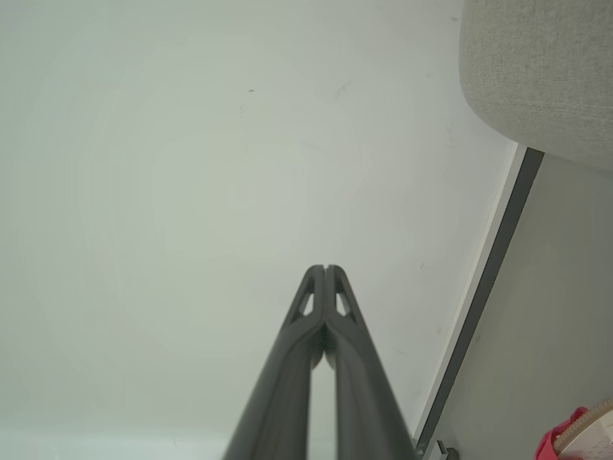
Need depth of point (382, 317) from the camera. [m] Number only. 0.777
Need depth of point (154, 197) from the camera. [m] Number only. 0.656
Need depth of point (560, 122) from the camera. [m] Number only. 0.221
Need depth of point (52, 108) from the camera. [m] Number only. 0.589
